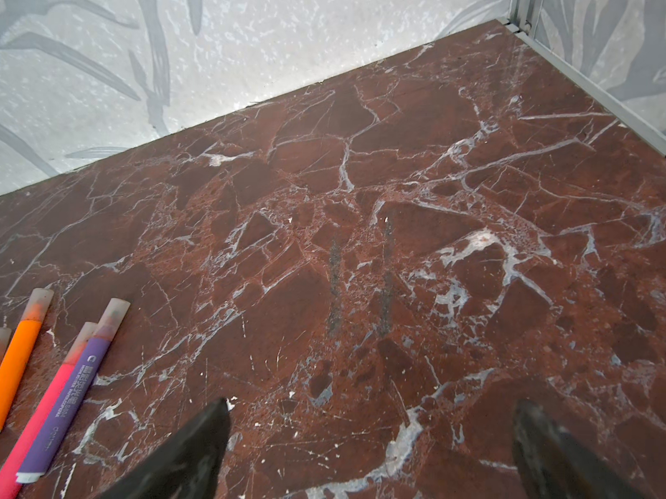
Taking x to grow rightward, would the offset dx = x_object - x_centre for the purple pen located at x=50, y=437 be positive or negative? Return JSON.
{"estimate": "negative"}
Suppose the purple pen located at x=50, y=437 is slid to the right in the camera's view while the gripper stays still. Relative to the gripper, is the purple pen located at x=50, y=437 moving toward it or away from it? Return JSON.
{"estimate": "toward it"}
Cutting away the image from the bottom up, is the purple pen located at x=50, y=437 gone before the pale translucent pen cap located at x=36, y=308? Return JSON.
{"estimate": "yes"}
